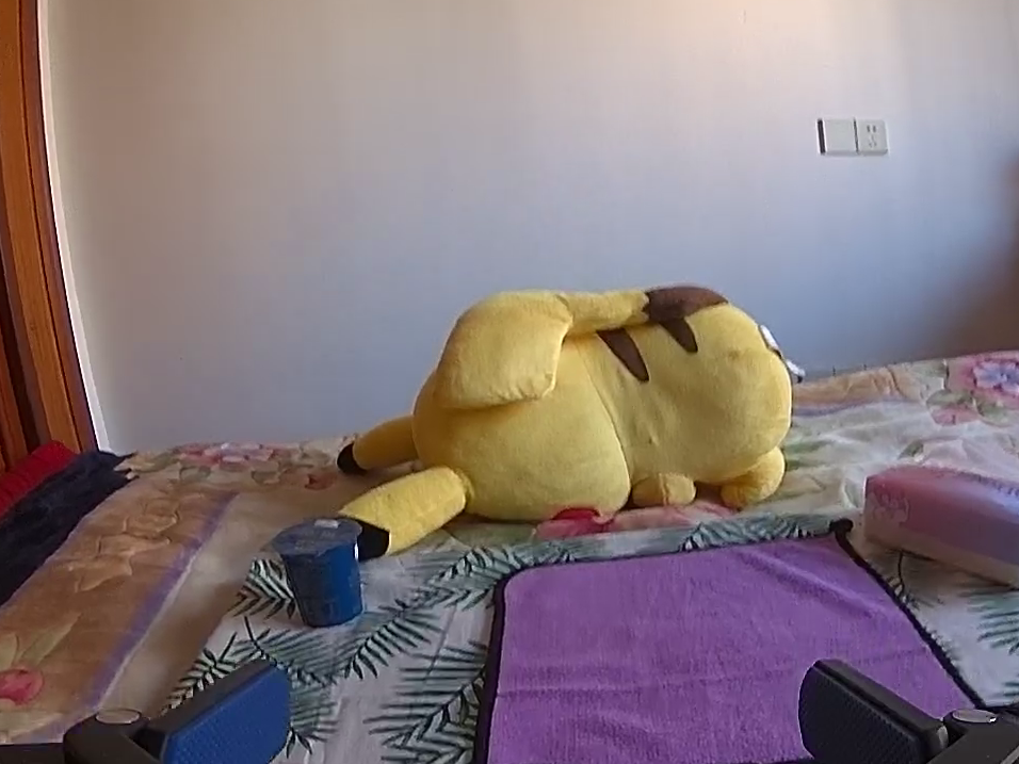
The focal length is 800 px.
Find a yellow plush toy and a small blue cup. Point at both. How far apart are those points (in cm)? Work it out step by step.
Yellow plush toy: pixel (607, 416), depth ≈ 75.8 cm
Small blue cup: pixel (324, 572), depth ≈ 55.1 cm
Difference in the image plane ≈ 25.0 cm
Depth difference = 75.8 − 55.1 = 20.7 cm
Straight-line distance = √(difference in the image plane² + depth difference²) = √(25.0² + 20.7²) = 32.5 cm
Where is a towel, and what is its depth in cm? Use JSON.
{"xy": [701, 650], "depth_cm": 48.7}
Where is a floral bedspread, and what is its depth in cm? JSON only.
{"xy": [139, 555], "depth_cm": 68.4}
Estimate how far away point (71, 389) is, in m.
1.664
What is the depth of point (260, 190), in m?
1.620
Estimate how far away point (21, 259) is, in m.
1.457
